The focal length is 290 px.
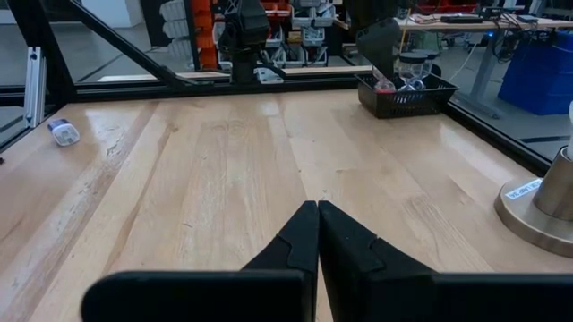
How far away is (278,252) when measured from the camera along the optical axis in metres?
0.065

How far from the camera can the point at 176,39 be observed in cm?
244.4

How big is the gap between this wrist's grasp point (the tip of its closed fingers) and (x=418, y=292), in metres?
0.072

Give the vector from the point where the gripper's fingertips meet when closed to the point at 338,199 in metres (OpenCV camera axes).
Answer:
(0.048, 0.024, 0.223)

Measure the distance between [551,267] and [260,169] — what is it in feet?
1.023

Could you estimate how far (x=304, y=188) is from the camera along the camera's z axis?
351 millimetres

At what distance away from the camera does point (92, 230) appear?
0.956ft

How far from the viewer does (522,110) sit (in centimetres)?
270.2

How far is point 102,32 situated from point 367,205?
558mm

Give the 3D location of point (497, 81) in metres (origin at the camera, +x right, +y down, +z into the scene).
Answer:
(2.384, -0.919, 3.250)

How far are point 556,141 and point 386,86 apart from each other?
2.547 metres

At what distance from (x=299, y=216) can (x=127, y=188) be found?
328 mm

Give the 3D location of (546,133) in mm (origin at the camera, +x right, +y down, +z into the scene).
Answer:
(2095, -234, 2312)

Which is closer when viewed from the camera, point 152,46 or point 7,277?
point 7,277

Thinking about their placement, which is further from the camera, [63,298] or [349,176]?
[349,176]

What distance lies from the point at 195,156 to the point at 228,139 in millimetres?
65

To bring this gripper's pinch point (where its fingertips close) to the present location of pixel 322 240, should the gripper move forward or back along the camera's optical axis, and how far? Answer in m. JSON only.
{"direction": "back", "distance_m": 0.022}

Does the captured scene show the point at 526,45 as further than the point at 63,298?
Yes

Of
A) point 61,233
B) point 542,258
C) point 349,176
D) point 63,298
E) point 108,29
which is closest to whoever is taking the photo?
point 63,298

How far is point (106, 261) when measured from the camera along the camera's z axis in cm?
25.9

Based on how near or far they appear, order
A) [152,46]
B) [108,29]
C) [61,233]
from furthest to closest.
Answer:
[152,46] → [108,29] → [61,233]

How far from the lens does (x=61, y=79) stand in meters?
0.552

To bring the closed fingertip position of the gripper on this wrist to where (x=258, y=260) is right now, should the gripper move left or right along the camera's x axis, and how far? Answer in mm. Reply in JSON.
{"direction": "left", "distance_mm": 17}

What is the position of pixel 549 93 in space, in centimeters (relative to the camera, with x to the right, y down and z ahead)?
(226.1, -59.8, 247.0)

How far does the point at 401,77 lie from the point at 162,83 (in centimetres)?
48.1

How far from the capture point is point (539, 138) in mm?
2257

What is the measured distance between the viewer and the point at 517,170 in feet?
1.245
